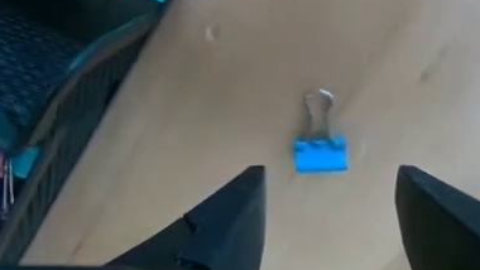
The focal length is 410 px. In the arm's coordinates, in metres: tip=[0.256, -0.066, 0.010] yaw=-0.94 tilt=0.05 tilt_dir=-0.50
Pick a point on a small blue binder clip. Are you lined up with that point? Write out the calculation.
Small blue binder clip: pixel (320, 152)
Where the gripper would land: (312, 153)
Offset right in the picture ≈ 0.003 m
Offset up in the picture ≈ 0.000 m
Picture right, in the arm's axes = (cos(yaw), sin(yaw)) = (cos(-0.94), sin(-0.94)) = (0.590, -0.808)
Picture up, in the arm's axes = (-sin(yaw), cos(yaw)) = (0.808, 0.590)
Move = offset right × picture right + offset up × picture up = 0.003 × (0.590, -0.808) + 0.000 × (0.808, 0.590) = (0.002, -0.002) m
Target = tip + move = (0.256, -0.066) + (0.002, -0.002) = (0.258, -0.068) m
Length of the move = √(0.002² + (-0.002)²) = 0.003 m
Lined up (within 0.02 m)? 0.003 < 0.02, so yes
